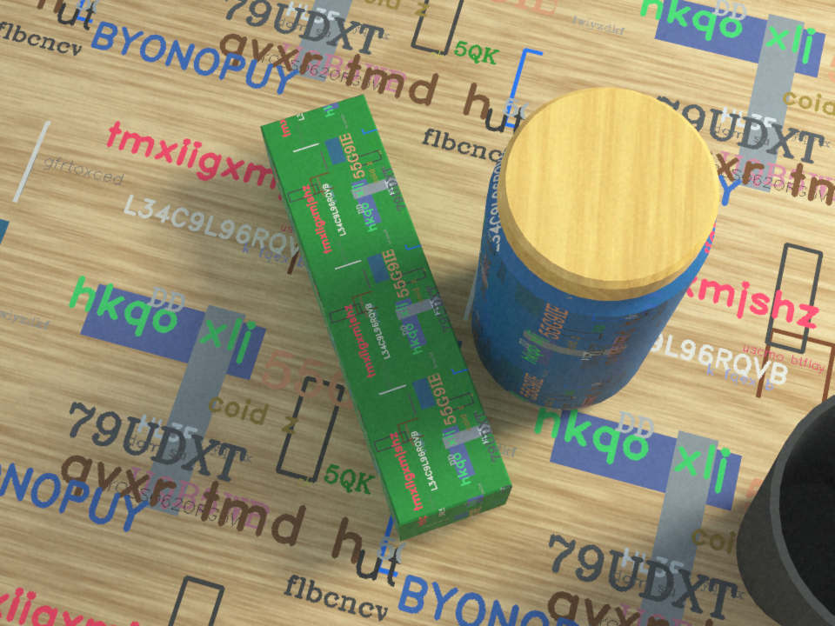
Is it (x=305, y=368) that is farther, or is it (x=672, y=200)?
(x=305, y=368)

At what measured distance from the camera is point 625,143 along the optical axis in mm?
395

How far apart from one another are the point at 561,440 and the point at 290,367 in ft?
0.389

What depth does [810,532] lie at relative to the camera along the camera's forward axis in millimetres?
501

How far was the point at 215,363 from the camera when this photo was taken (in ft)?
1.733

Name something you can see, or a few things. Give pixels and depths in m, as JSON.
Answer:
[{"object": "box", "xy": [385, 319], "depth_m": 0.490}]

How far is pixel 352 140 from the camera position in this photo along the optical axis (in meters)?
0.515

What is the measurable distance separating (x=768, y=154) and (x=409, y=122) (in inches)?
6.41

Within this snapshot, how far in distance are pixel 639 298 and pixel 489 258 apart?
0.056 m

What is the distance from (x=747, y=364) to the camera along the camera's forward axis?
0.528 meters

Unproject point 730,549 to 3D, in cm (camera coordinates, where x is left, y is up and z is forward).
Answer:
(-12.7, -9.6, 50.3)

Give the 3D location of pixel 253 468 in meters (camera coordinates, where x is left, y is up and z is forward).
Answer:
(0.068, -0.064, 0.514)

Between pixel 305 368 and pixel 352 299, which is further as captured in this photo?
pixel 305 368

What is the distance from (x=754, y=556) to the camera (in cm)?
45.3

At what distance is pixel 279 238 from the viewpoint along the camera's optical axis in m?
0.546

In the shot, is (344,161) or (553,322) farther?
(344,161)

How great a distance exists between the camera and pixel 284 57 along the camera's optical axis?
575 millimetres

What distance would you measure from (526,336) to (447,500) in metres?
0.073
